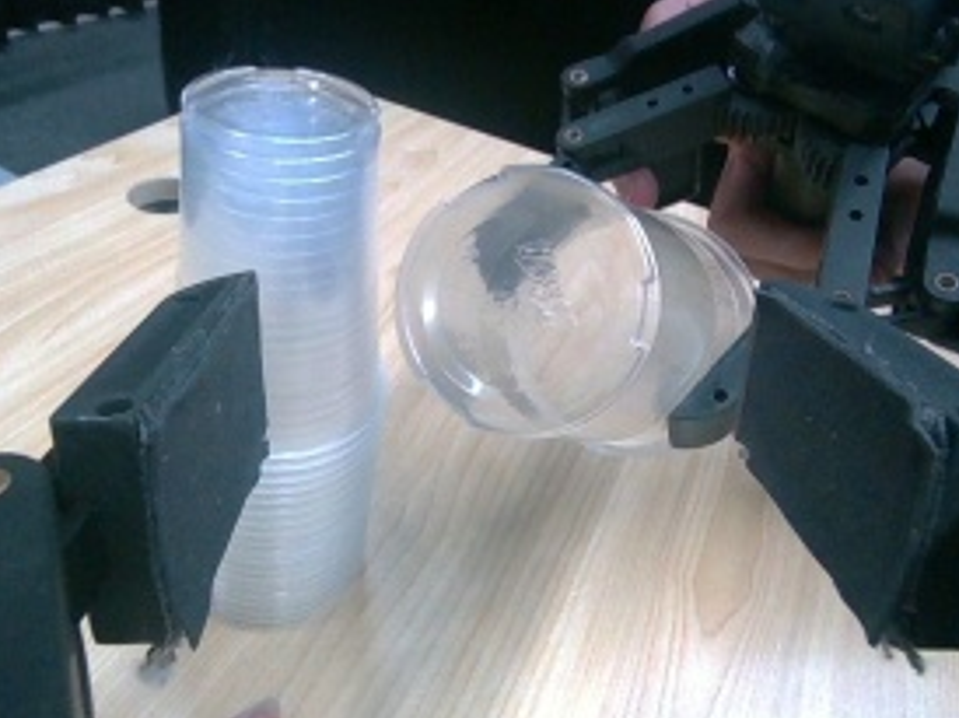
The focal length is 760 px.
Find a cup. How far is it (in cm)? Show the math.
Location: (575, 299)
Endpoints: (515, 435), (614, 199)
Span in the image = sqrt((614 - 515)^2 + (435 - 199)^2) = 256 px
Actual span: about 4.4 cm
Distance from the camera = focal length * actual span / span in the image = 760 * 4.4 / 256 = 13.1 cm
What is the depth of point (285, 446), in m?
0.22
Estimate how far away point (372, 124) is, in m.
0.19
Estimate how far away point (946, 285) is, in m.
0.17
